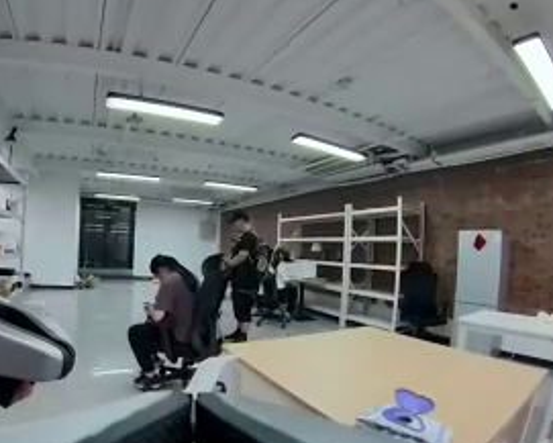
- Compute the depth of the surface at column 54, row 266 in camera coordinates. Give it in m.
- ~4.59 m.
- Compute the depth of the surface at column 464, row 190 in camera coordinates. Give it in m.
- ~4.42 m.
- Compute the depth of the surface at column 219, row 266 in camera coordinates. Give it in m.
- ~2.39 m.
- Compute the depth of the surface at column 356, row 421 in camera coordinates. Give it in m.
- ~0.75 m.
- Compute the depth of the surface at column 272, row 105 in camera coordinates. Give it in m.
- ~3.30 m.
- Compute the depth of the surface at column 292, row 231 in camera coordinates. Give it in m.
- ~6.45 m.
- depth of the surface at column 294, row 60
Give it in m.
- ~2.80 m.
